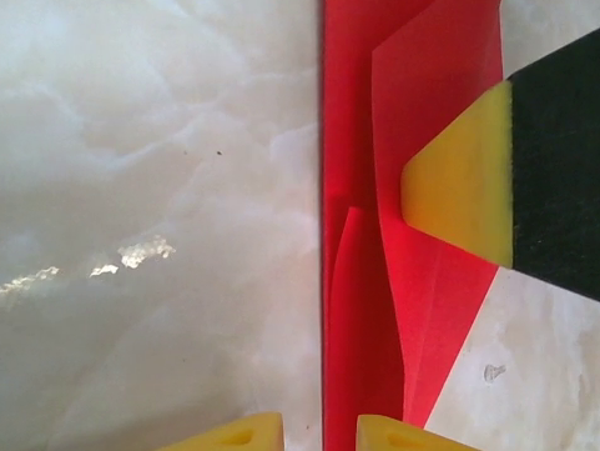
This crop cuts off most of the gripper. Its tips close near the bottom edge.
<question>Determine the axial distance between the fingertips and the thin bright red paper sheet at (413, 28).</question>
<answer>9.1 cm</answer>
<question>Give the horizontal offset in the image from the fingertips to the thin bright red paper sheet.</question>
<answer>2.7 cm right</answer>
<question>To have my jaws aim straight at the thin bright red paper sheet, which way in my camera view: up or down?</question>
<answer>up</answer>
